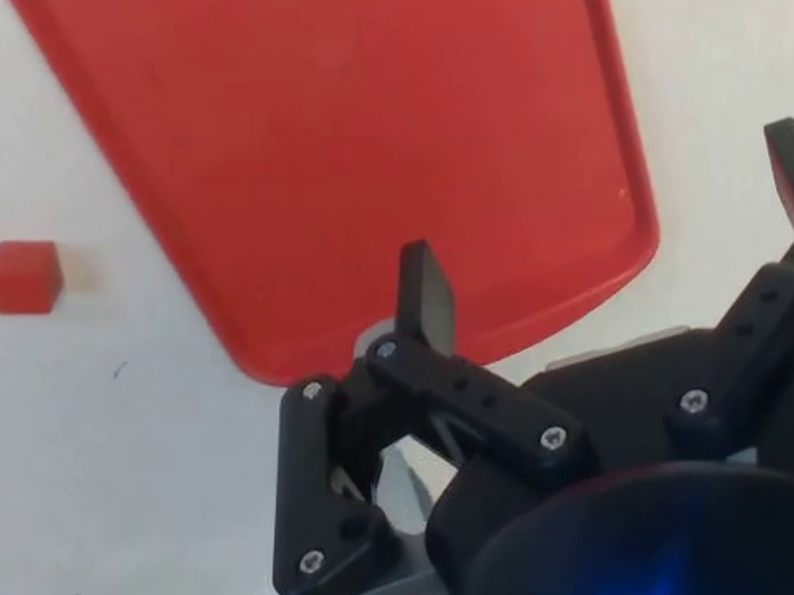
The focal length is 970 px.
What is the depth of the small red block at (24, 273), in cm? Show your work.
True size ≈ 3.9 cm
Endpoints: (24, 241), (24, 313)
Size in the image = 313 - 241 = 72 px
Distance from the camera = focal length × true size / size in the image = 970 × 3.9 / 72 = 52.5 cm
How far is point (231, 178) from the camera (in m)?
0.515
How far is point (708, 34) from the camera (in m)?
0.487
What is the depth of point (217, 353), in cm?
58.6
